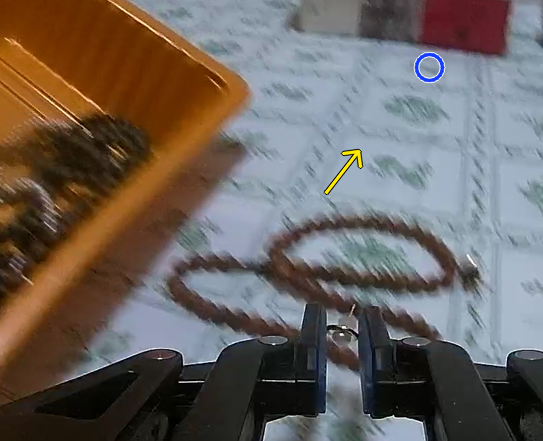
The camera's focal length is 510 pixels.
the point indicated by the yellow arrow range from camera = 13 in
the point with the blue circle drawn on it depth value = 17 in
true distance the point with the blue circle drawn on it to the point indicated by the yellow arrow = 7 in
